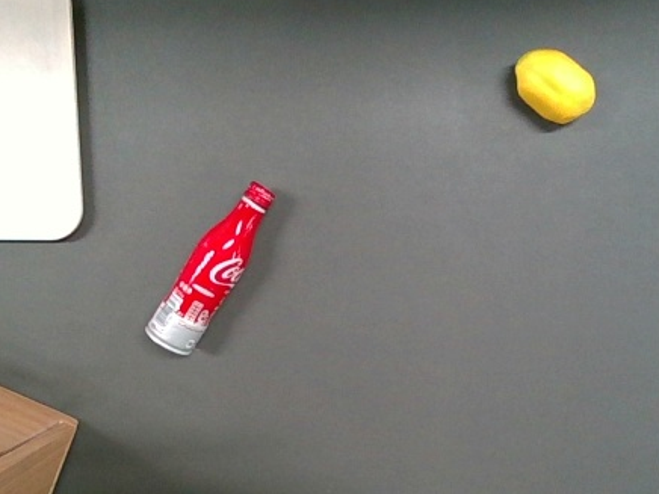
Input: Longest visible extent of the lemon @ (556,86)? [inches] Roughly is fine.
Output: 3 inches.
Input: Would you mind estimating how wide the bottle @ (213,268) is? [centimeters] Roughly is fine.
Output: 5 centimeters.
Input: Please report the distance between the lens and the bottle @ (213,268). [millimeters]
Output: 561 millimeters.
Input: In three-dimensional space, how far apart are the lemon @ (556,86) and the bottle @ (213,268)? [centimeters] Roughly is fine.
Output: 37 centimeters.
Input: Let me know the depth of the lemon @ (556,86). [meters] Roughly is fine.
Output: 0.54 meters.
